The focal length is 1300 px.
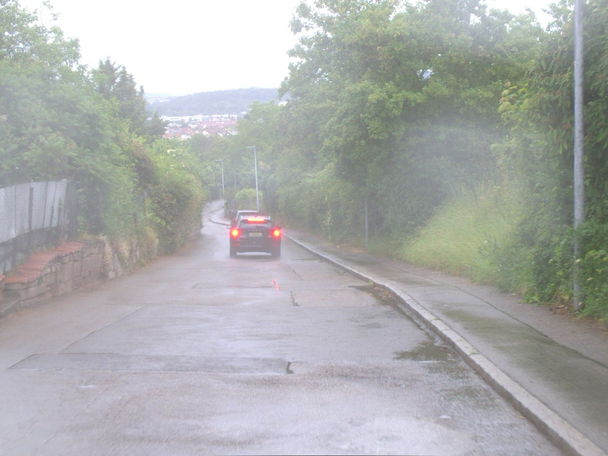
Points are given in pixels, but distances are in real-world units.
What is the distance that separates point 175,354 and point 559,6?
31174 mm

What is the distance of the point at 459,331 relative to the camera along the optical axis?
15.0 metres

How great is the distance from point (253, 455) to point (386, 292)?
53.9ft

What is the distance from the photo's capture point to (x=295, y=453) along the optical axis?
8.23 meters

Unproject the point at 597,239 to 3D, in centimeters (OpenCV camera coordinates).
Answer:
(340, 13, 1505)

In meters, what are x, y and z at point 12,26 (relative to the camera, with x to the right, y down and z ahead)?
(-9.56, -6.59, 42.81)

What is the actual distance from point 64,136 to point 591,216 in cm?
1377

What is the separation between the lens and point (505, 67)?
35658mm

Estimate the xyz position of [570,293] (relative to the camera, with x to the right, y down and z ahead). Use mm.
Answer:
(3534, 862, 17255)

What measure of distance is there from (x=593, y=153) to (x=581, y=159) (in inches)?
27.2

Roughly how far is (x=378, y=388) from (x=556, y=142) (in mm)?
6792

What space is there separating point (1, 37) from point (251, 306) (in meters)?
22.4

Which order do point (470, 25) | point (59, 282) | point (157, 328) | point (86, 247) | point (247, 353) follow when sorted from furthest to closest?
1. point (470, 25)
2. point (86, 247)
3. point (59, 282)
4. point (157, 328)
5. point (247, 353)

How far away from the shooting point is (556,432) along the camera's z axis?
852 centimetres

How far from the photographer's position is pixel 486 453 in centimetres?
825

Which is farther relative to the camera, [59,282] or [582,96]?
[59,282]

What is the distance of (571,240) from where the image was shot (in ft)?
55.1

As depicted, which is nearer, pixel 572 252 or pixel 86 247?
pixel 572 252

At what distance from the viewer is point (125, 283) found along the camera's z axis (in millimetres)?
26419

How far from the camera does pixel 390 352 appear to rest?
13.7 metres

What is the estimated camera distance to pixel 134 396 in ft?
35.0

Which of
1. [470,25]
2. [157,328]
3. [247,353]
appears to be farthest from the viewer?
[470,25]

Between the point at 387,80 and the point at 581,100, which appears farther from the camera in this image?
the point at 387,80
